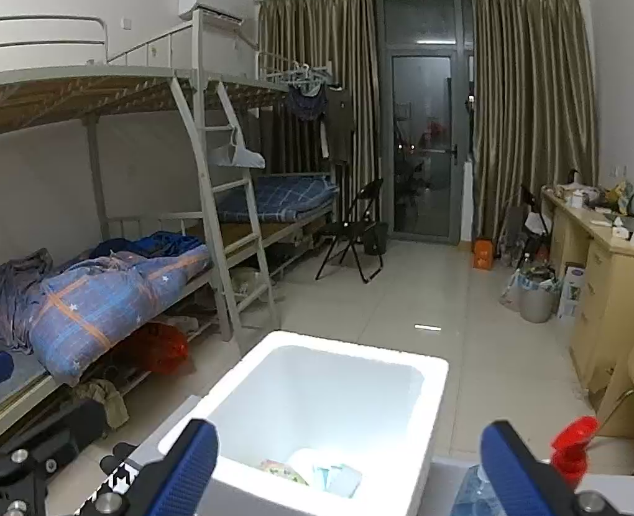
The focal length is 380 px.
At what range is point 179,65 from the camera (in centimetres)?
280.0

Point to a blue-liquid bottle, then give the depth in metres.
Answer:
[472, 504], 0.260 metres

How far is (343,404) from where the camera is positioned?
0.341m

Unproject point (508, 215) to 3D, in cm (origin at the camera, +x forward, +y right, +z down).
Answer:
(293.8, 160.3, -41.2)

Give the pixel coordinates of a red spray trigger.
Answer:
(572,448)

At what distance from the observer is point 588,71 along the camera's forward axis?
254.5 centimetres

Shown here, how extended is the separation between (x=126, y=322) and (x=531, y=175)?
3361 millimetres

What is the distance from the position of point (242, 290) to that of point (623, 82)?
3.172 meters

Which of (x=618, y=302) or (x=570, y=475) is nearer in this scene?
(x=570, y=475)

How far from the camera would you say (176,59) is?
2.768m

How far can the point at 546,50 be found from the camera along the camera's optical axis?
8.743 ft

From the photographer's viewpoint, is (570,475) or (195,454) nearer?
(195,454)

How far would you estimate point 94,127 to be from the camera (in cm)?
216.0

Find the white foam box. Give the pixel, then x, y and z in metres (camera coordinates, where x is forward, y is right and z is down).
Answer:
(323, 457), at (0.364, 0.004, 0.209)

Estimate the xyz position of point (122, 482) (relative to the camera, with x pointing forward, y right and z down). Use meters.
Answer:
(0.362, -0.246, 0.259)

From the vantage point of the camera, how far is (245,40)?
11.489 feet

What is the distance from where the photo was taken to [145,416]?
1.525 meters

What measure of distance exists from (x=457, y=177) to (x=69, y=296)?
3.393 meters

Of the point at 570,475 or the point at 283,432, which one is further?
the point at 283,432

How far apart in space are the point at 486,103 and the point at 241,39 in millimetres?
2507
